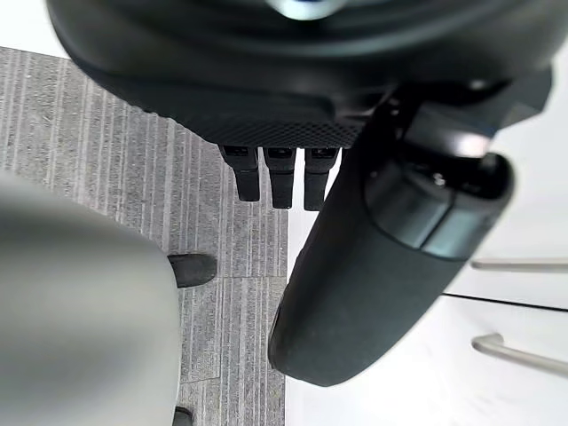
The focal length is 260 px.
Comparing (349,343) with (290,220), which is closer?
(349,343)

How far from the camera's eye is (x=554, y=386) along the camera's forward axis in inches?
7.20

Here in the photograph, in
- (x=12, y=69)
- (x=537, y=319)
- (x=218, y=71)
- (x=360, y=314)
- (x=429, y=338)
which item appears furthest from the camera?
(x=12, y=69)

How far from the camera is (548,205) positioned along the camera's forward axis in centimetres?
19.3

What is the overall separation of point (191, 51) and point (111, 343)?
0.302ft

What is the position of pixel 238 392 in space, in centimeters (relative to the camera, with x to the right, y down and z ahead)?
(-13.0, 37.8, 60.6)

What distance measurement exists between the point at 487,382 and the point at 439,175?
0.266 meters

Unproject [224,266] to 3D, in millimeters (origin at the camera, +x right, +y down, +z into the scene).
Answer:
(-167, 95, 628)

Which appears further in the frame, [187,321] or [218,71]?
[187,321]

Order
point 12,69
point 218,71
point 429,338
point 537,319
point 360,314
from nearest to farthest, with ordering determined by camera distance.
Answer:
point 218,71 → point 360,314 → point 537,319 → point 429,338 → point 12,69

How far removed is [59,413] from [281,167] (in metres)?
0.118

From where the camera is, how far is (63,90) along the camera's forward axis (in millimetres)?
549

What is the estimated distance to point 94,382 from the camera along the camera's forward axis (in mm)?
79

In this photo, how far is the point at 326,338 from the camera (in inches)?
2.95

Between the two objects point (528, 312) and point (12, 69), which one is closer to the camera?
point (528, 312)

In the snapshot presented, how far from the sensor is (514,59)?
0.043 meters

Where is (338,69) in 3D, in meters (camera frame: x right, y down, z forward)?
(0.007, -0.027, 0.045)

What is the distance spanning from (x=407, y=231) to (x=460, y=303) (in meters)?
0.250

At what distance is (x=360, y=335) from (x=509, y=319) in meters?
0.210

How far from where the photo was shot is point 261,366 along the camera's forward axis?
2.076 feet

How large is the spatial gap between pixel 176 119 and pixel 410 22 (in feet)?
0.180

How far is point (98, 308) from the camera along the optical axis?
0.089m

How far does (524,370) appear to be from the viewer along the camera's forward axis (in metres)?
0.201
